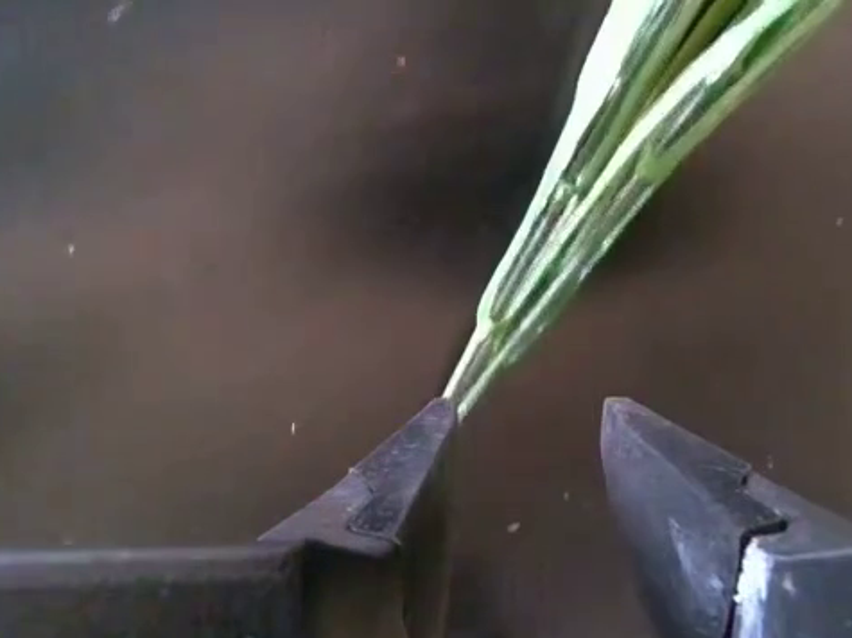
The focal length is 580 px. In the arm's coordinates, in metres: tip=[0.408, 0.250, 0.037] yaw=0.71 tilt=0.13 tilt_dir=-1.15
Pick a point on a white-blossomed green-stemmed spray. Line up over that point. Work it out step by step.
White-blossomed green-stemmed spray: pixel (686, 52)
Where the gripper would land: (538, 340)
Error right in the image ≈ 0.023 m
Error up in the image ≈ 0.062 m
Image right, in the arm's axes = (cos(yaw), sin(yaw)) = (cos(0.71), sin(0.71)) = (0.758, 0.652)
Image up, in the arm's axes = (-sin(yaw), cos(yaw)) = (-0.652, 0.758)
Move = error right · image right + error up · image up = 0.023 · (0.758, 0.652) + 0.062 · (-0.652, 0.758) = (-0.023, 0.062) m
Target = tip + move = (0.408, 0.250) + (-0.023, 0.062) = (0.385, 0.312) m
Length of the move = √((-0.023)² + 0.062²) = 0.066 m
Lined up already (within 0.02 m)? 0.066 ≥ 0.02, so no
